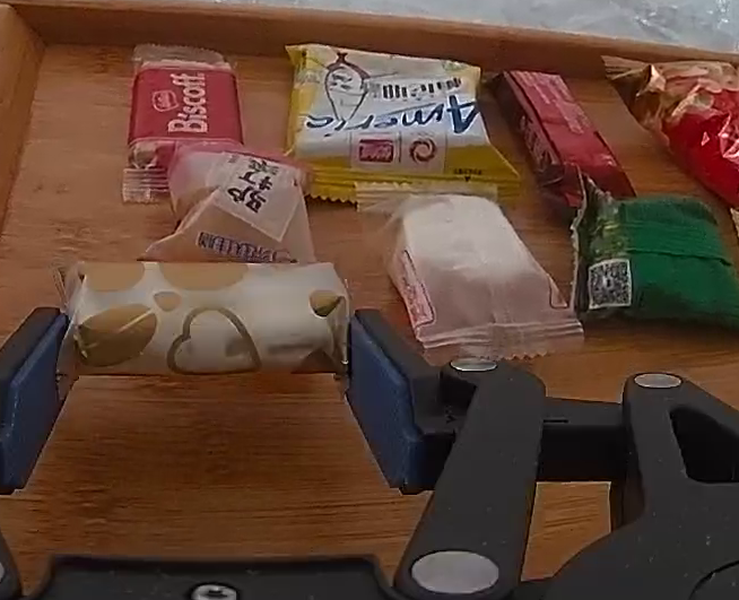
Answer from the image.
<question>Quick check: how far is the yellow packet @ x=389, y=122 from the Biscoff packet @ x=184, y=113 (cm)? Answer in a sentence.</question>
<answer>The actual distance between the yellow packet @ x=389, y=122 and the Biscoff packet @ x=184, y=113 is close to 6.4 cm.</answer>
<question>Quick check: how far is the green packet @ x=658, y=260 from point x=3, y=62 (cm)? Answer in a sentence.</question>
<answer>The actual distance between the green packet @ x=658, y=260 and point x=3, y=62 is close to 20.9 cm.</answer>
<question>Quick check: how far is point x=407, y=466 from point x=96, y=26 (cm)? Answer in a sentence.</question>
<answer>The actual distance between point x=407, y=466 and point x=96, y=26 is close to 23.6 cm.</answer>
